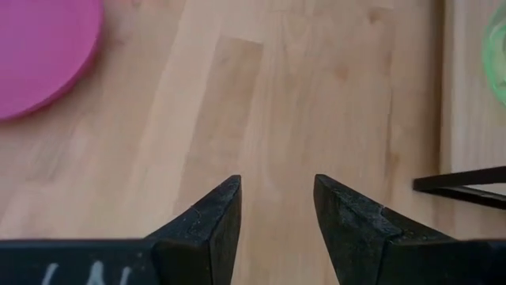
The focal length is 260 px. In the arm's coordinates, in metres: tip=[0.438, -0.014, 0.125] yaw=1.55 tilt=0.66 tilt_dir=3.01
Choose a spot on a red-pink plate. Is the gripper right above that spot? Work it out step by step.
Red-pink plate: pixel (50, 28)
Where the gripper would land: (255, 208)
Offset right in the image ≈ -0.210 m
Offset up in the image ≈ 0.178 m
Image right, in the arm's axes = (cos(yaw), sin(yaw)) = (cos(1.55), sin(1.55)) = (0.021, 1.000)
Image up, in the arm's axes = (-sin(yaw), cos(yaw)) = (-1.000, 0.021)
Move = offset right × image right + offset up × image up = -0.210 × (0.021, 1.000) + 0.178 × (-1.000, 0.021) = (-0.182, -0.206) m
Goal = tip + move = (0.438, -0.014) + (-0.182, -0.206) = (0.256, -0.220) m
Distance to move = √((-0.182)² + (-0.206)²) = 0.275 m
Lined up (within 0.02 m)? 0.275 ≥ 0.02, so no
